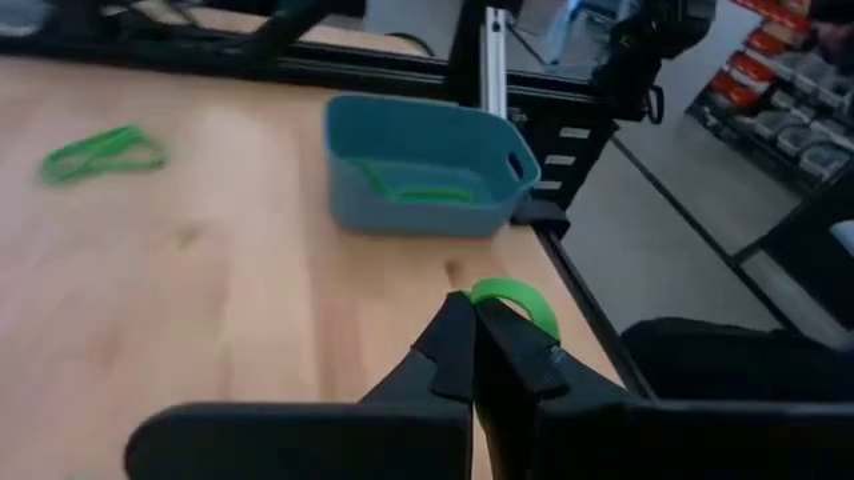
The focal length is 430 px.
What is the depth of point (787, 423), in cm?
3.4
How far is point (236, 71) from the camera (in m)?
0.415
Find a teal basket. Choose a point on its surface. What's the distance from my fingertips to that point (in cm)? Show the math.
Where the fingertips would meet: at (470, 319), depth ~ 11.0 cm
Teal basket: at (434, 168), depth ~ 37.8 cm
Forward = object depth - fingertip depth = 37.8 - 11.0 = 26.8 cm
Right of the fingertips ~ -0.7 cm
Down from the fingertips ~ -8.5 cm
Total distance = sqrt(forward**2 + right**2 + down**2) = sqrt(26.8**2 + (-0.7)**2 + (-8.5)**2) = 28.1 cm
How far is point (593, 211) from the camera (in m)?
1.932
